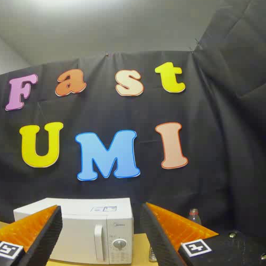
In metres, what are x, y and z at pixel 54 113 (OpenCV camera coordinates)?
(-0.489, -0.144, 1.005)

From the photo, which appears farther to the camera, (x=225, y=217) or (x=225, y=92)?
(x=225, y=92)

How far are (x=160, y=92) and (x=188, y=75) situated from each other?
28.6cm

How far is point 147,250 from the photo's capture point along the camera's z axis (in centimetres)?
51.7

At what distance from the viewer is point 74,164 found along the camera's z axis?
0.896 meters

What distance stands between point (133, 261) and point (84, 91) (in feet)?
3.559

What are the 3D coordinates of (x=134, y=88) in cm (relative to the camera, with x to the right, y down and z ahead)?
(1.9, -32.9, 108.4)

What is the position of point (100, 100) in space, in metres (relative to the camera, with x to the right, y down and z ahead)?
(-0.195, -0.231, 1.038)

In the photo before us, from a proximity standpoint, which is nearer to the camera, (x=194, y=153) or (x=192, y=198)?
(x=192, y=198)

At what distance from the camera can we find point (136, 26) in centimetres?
210.6

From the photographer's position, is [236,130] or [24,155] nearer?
[236,130]

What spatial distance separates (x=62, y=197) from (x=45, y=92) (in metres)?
0.801

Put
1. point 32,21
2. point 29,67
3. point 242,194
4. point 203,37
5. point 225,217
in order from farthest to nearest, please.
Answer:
point 32,21 > point 29,67 > point 203,37 > point 225,217 > point 242,194

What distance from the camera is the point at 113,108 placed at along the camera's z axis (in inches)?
40.22

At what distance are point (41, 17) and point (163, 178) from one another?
2688 mm

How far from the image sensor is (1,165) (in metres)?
0.851

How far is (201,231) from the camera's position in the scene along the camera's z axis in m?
0.095

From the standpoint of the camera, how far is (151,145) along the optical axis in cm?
94.8

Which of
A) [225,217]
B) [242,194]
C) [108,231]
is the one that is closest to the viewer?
[108,231]

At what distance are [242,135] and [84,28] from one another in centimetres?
251.4

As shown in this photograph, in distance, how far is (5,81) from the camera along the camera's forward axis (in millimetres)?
1079

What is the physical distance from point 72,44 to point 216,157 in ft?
8.805

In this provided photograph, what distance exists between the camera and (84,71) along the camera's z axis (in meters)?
1.128
